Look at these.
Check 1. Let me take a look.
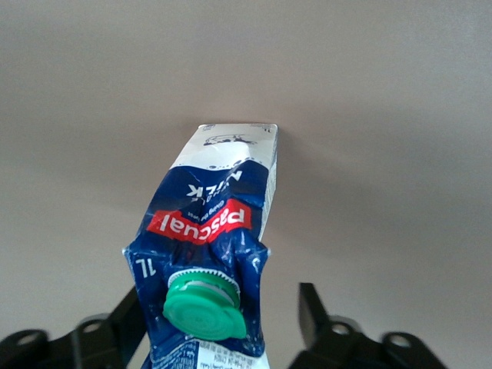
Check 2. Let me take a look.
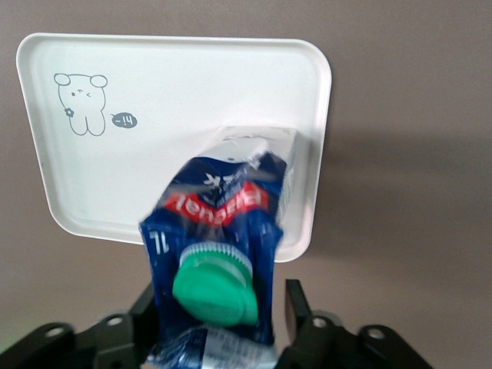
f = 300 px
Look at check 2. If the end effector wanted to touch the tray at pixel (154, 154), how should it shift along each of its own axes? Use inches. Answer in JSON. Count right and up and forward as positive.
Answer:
{"right_in": -3.5, "up_in": 3.0, "forward_in": 6.5}
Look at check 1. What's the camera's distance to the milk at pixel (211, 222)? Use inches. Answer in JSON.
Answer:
{"estimate_in": 5.6}
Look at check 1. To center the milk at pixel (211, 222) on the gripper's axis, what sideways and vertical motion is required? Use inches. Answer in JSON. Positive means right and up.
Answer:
{"right_in": -0.3, "up_in": 1.7}
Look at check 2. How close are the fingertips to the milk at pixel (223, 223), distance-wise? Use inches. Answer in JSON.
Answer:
{"estimate_in": 2.7}
